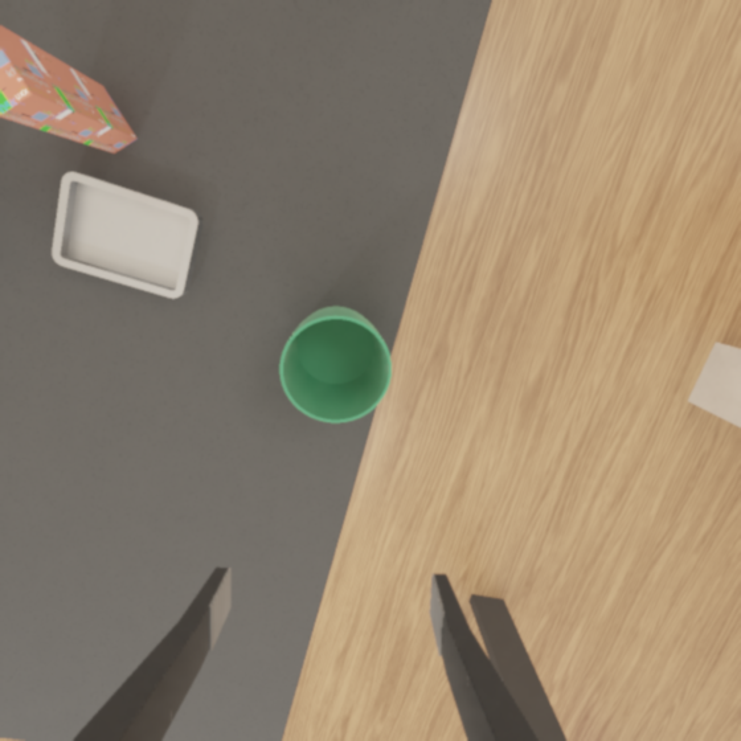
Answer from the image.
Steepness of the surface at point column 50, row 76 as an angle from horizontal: 90 degrees
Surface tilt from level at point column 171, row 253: 0 degrees
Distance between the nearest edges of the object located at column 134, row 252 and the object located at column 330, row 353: 0.11 m
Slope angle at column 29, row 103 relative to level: 89 degrees
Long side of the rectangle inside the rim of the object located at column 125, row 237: 0.10 m
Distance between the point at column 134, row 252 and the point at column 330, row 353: 0.21 m
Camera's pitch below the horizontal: 72 degrees
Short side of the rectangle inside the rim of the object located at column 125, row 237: 0.07 m
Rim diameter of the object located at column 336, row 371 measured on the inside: 0.09 m
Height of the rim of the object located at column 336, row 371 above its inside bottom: 0.08 m
